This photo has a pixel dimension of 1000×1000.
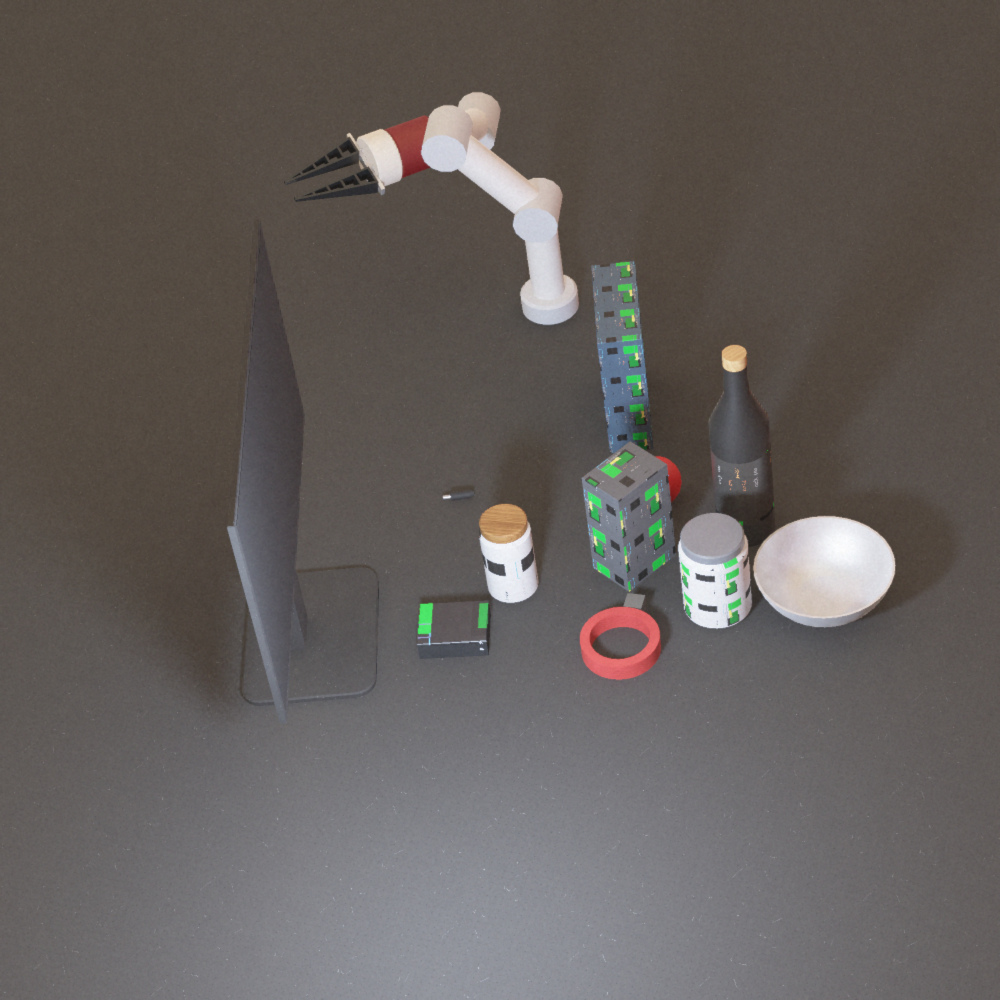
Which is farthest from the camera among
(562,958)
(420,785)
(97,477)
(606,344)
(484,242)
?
(484,242)

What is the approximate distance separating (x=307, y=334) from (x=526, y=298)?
32.4 cm

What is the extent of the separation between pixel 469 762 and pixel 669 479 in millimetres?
489

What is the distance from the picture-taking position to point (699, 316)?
3651 millimetres

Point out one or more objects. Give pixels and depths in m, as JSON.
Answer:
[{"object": "box", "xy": [454, 629], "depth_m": 3.238}]

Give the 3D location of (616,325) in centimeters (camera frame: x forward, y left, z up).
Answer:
(335.5, -15.2, 22.7)

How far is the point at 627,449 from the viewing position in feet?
10.62

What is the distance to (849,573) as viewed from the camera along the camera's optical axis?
10.686 ft

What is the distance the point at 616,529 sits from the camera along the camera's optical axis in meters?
3.22

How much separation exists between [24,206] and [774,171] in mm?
1165

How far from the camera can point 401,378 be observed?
363.0 centimetres

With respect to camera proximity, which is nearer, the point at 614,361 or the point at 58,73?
the point at 614,361

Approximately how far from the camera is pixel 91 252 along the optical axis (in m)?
3.92

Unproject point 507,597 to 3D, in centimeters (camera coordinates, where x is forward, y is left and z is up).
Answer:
(328.4, -1.0, -12.4)

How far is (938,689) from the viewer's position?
10.217ft

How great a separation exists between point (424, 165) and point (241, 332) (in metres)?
0.36

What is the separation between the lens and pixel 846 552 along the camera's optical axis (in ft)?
10.70

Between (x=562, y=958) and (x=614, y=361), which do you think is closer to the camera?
(x=562, y=958)
